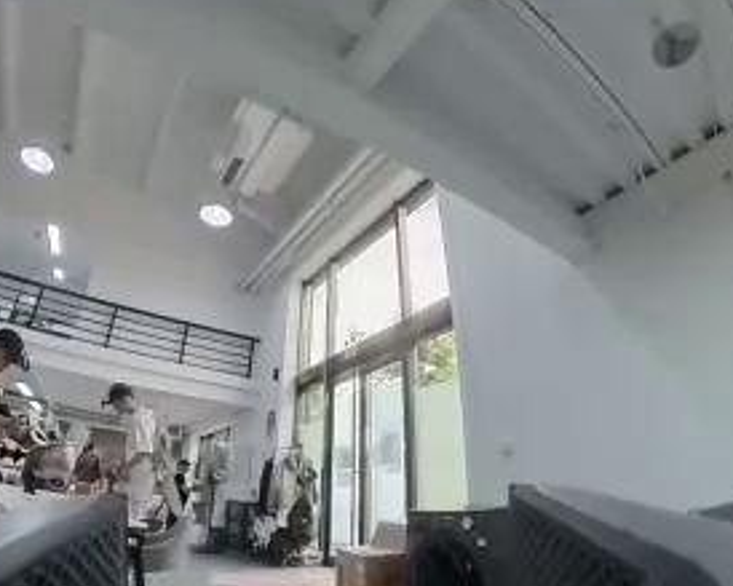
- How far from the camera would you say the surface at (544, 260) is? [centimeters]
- Looks like 302.2 centimeters.
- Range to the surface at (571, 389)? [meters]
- Depth: 2.548 meters.
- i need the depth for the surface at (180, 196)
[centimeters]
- It's about 655.1 centimeters away.
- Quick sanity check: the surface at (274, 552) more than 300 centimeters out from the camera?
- yes
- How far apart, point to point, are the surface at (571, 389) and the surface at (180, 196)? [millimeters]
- Around 6544 millimeters, point to point.
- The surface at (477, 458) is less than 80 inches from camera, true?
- no
